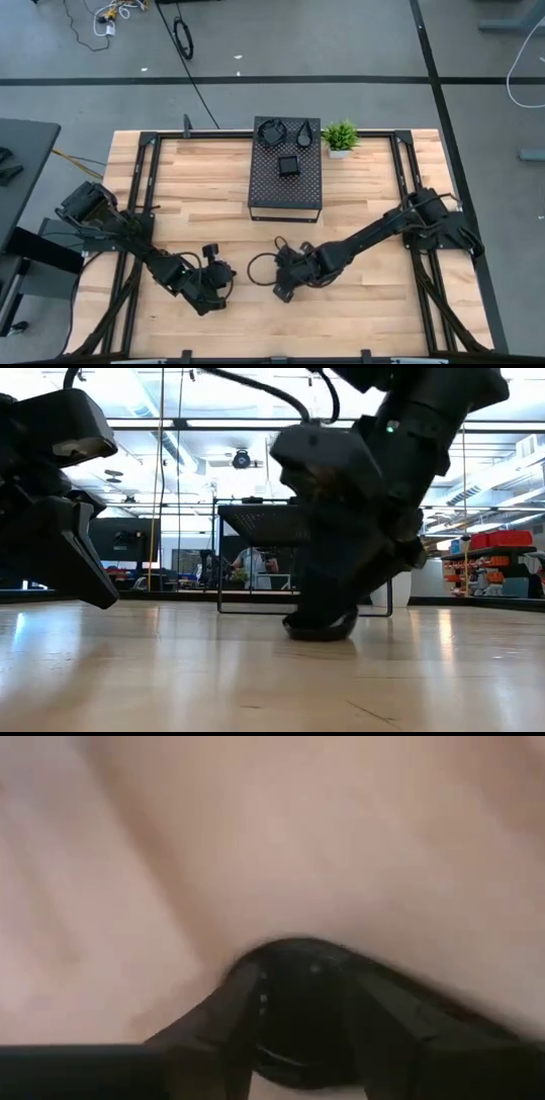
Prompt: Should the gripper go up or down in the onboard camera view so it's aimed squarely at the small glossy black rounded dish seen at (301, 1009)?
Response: down

